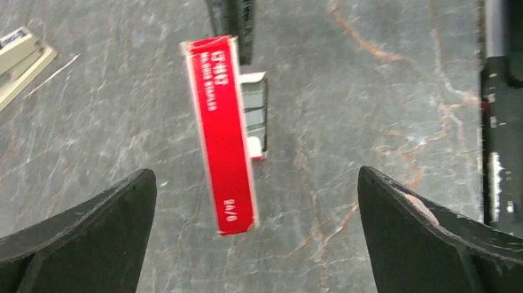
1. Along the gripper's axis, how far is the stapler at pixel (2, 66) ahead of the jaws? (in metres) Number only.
0.201
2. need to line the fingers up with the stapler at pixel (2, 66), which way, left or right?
left
